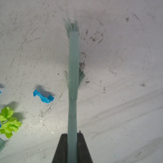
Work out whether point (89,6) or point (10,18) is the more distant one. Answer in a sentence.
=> Between point (89,6) and point (10,18), the more distant from the lens is point (89,6).
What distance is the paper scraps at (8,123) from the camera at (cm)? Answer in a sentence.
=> The estimated depth of the paper scraps at (8,123) from the camera is 18.8 cm.
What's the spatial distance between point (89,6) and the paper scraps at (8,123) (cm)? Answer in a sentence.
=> The distance from point (89,6) to the paper scraps at (8,123) is 27.9 cm.
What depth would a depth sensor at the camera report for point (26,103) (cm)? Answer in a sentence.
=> The z-distance from the camera to point (26,103) is 20.3 cm.
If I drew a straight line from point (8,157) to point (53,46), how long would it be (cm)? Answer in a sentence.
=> The distance of point (8,157) from point (53,46) is about 24.4 cm.
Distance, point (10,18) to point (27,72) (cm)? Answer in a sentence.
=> As the crow flies, point (10,18) to point (27,72) is 10.2 cm.
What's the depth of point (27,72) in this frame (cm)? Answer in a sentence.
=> Point (27,72) lies at roughly 19.8 cm from the camera.
